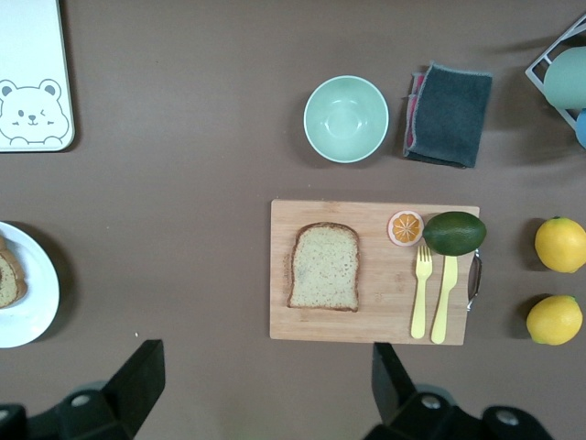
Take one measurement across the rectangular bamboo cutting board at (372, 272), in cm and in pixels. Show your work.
Real span ~ 23.9 cm
Opposite edges: (371, 342), (375, 203)
Apparent span = sqrt((375 - 371)**2 + (342 - 203)**2) = 139 px
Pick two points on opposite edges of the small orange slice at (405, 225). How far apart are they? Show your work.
Real span ~ 5.6 cm
Opposite edges: (405, 211), (405, 246)
Apparent span = 246 - 211 = 35 px
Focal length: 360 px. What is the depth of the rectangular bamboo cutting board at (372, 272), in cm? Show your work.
Depth = focal length * real span / apparent span = 360 * 23.9 / 139 = 61.9 cm
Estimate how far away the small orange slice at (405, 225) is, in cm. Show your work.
Depth = focal length * real span / apparent span = 360 * 5.6 / 35 = 57.6 cm
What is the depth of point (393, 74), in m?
0.543
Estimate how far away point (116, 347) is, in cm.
63.8
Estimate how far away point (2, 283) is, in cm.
56.1
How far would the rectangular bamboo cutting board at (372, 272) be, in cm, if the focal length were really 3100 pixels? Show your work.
Depth = focal length * real span / apparent span = 3100 * 23.9 / 139 = 533.0 cm
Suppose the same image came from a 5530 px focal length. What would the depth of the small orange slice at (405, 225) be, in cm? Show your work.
Depth = focal length * real span / apparent span = 5530 * 5.6 / 35 = 884.8 cm
